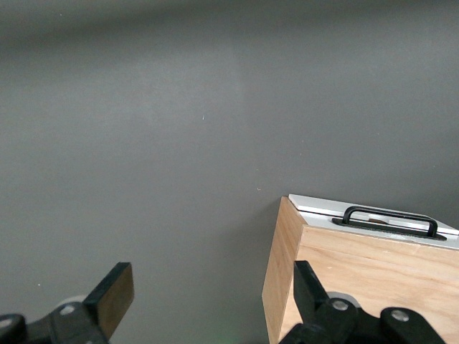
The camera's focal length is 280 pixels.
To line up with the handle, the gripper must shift right.
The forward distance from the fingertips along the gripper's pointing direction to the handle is 35.6 centimeters.
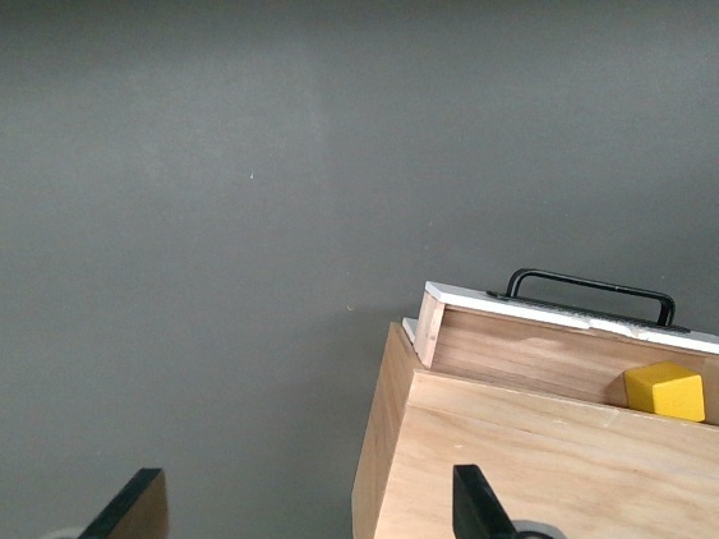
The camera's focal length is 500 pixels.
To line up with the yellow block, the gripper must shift right.
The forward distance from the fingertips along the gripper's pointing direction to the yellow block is 30.9 centimeters.
